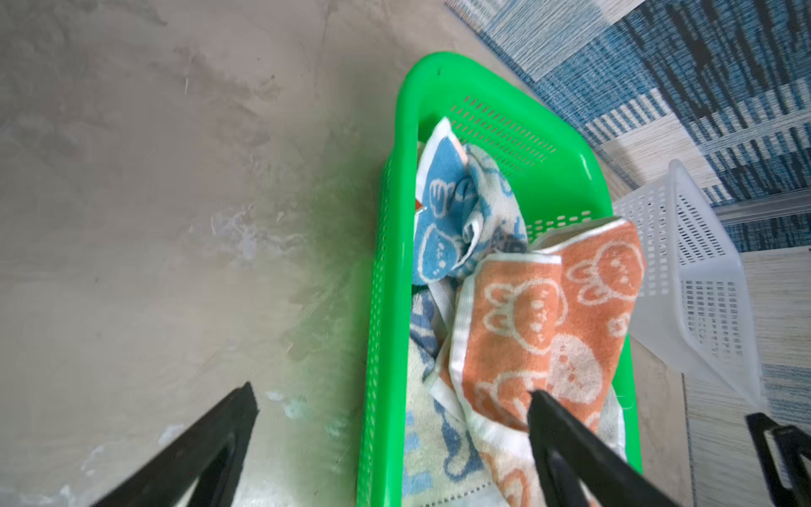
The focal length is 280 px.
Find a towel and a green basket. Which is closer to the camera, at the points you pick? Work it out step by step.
Towel: at (545, 305), depth ≈ 20.6 cm
Green basket: at (542, 154), depth ≈ 29.6 cm
Depths: 20.6 < 29.6
Closer: towel
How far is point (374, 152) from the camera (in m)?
0.276
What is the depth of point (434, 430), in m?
0.236
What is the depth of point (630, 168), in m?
0.605
